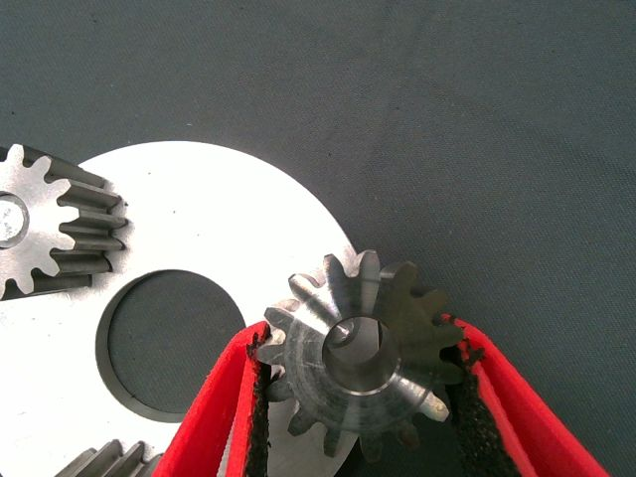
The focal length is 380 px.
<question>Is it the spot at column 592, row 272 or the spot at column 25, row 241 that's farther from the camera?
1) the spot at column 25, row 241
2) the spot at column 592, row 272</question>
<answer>2</answer>
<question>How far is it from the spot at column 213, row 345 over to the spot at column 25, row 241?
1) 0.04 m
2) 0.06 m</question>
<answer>2</answer>
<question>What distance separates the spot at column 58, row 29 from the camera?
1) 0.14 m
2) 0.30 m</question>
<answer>1</answer>
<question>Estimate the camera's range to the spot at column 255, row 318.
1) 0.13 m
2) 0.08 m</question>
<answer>1</answer>
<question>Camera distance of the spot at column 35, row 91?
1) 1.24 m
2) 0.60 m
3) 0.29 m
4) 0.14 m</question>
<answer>4</answer>
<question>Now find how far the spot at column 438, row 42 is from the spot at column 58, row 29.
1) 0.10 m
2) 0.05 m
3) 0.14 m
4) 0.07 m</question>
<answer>3</answer>
